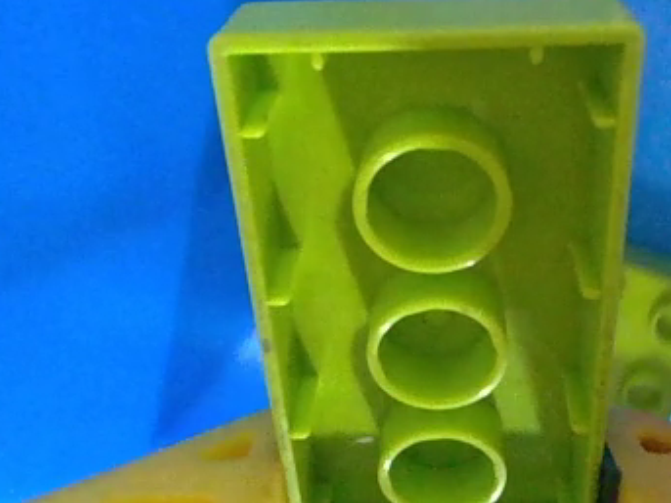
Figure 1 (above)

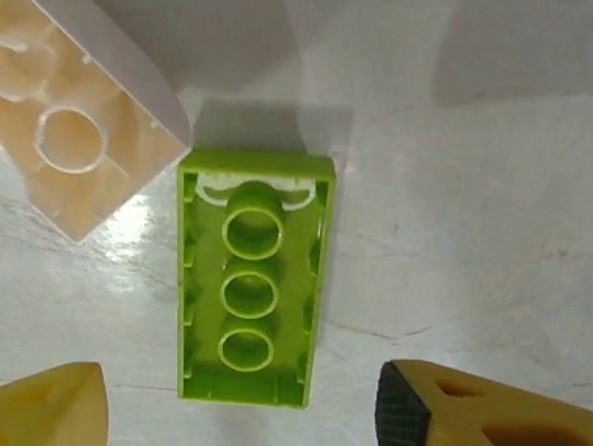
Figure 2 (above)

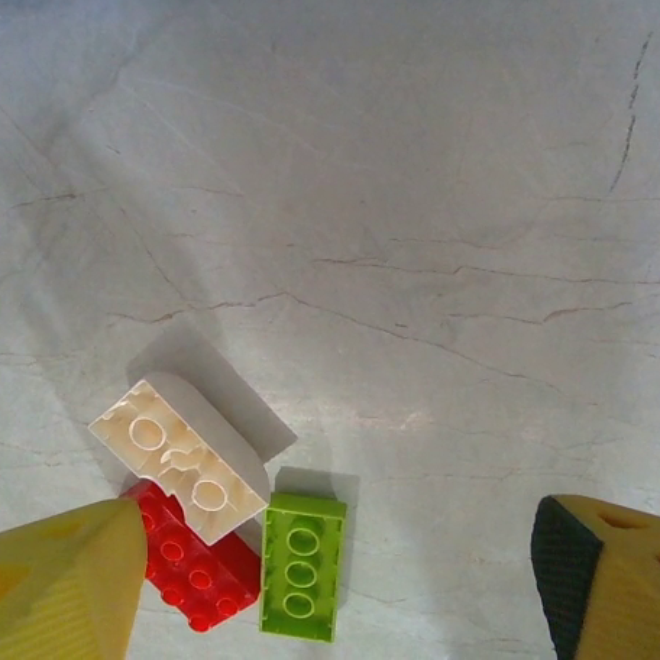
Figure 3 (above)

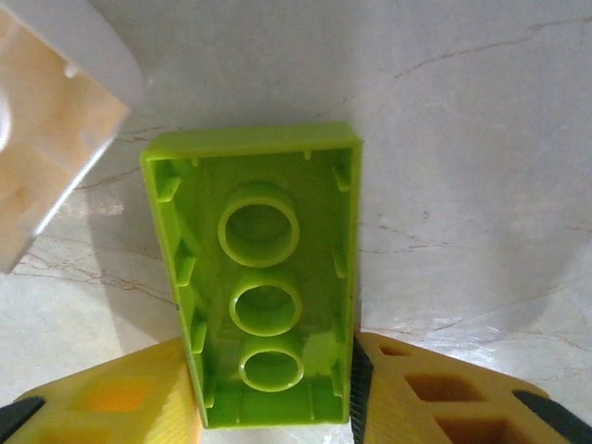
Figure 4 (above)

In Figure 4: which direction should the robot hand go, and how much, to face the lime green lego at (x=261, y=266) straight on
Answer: Left 0.1 in, then up 1.3 in
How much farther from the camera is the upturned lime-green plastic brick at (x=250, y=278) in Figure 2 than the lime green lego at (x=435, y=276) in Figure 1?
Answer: 2.6 in
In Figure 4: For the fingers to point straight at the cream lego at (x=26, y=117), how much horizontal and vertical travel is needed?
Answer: Left 1.2 in, then up 2.4 in
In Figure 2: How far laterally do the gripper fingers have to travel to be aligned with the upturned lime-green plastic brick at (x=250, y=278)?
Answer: Right 0.1 in
